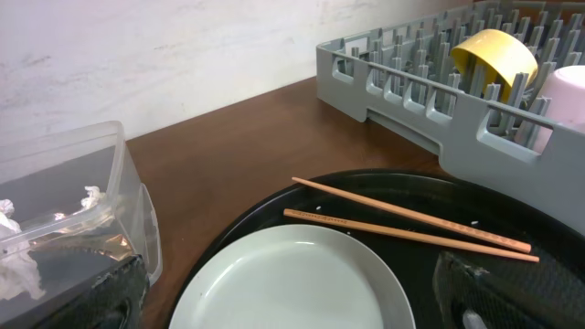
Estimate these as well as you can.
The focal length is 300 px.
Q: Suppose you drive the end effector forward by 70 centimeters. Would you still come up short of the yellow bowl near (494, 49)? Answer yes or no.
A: no
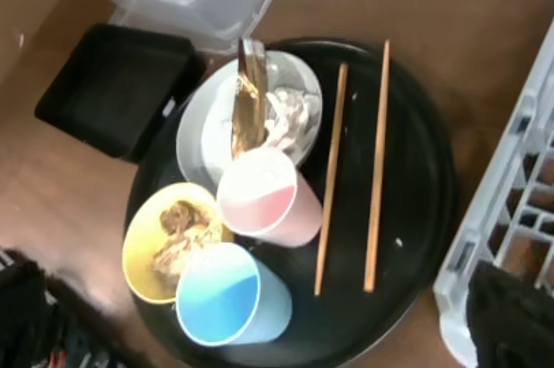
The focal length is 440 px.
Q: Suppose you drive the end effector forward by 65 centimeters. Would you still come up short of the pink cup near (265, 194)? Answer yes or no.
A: no
